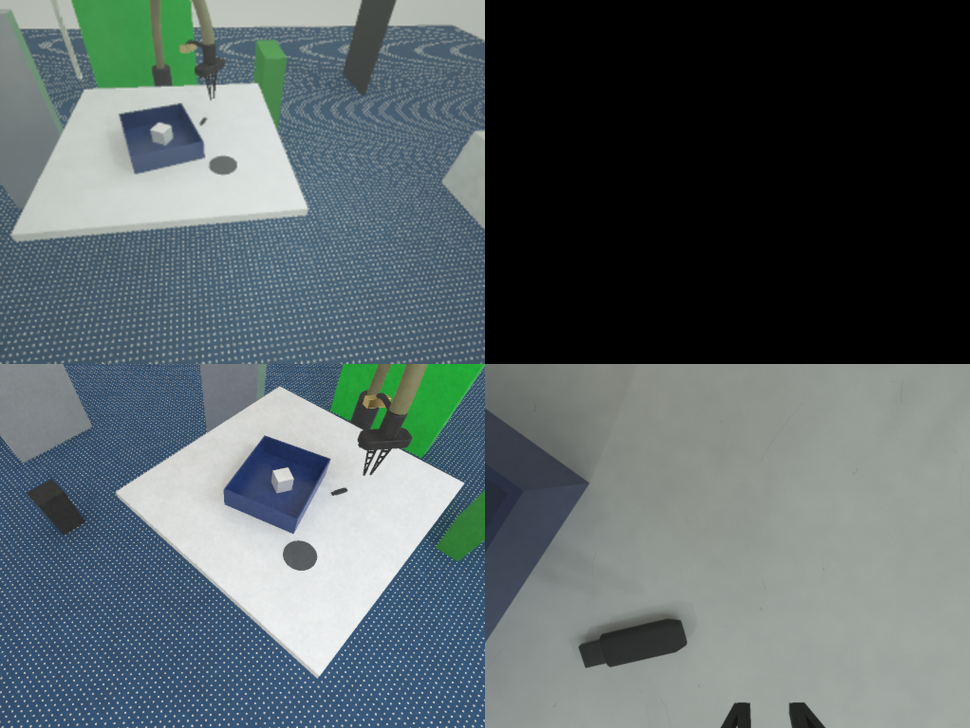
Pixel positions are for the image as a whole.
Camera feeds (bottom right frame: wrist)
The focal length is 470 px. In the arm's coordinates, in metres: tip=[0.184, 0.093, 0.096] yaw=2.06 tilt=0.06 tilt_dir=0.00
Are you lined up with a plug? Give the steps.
Plug: at (634, 643)
Spot straight below the gripper: (765, 641)
Error right in the image ≈ -0.066 m
Error up in the image ≈ 0.002 m
Image right, in the arm's axes = (cos(yaw), sin(yaw)) = (cos(2.06), sin(2.06)) = (-0.470, 0.883)
Image up, in the arm's axes = (-sin(yaw), cos(yaw)) = (-0.883, -0.470)
Move = error right × image right + error up × image up = -0.066 × (-0.470, 0.883) + 0.002 × (-0.883, -0.470) = (0.029, -0.059) m
Target = tip + move = (0.184, 0.093) + (0.029, -0.059) = (0.213, 0.034) m
Length of the move = √(0.029² + (-0.059)²) = 0.066 m
Lined up (within 0.02 m)? 0.066 ≥ 0.02, so no
